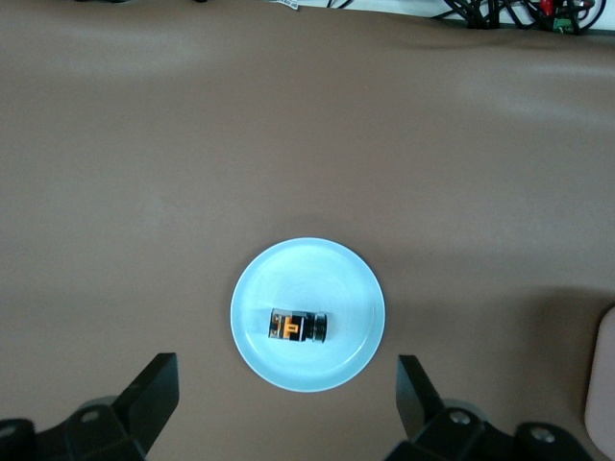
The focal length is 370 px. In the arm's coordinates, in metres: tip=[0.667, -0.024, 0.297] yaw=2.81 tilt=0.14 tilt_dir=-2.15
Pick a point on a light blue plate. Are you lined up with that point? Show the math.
Light blue plate: at (304, 274)
Spot straight below the gripper: (295, 295)
Gap right in the picture ≈ 0.011 m
Gap up in the picture ≈ 0.026 m
Picture right, in the arm's axes = (cos(yaw), sin(yaw)) = (cos(2.81), sin(2.81)) = (-0.946, 0.326)
Picture up, in the arm's axes = (-sin(yaw), cos(yaw)) = (-0.326, -0.946)
Move = gap right × picture right + gap up × picture up = 0.011 × (-0.946, 0.326) + 0.026 × (-0.326, -0.946) = (-0.019, -0.021) m
Target = tip + move = (0.667, -0.024) + (-0.019, -0.021) = (0.648, -0.045) m
Length of the move = √((-0.019)² + (-0.021)²) = 0.028 m
Lined up (within 0.02 m)? 0.028 ≥ 0.02, so no
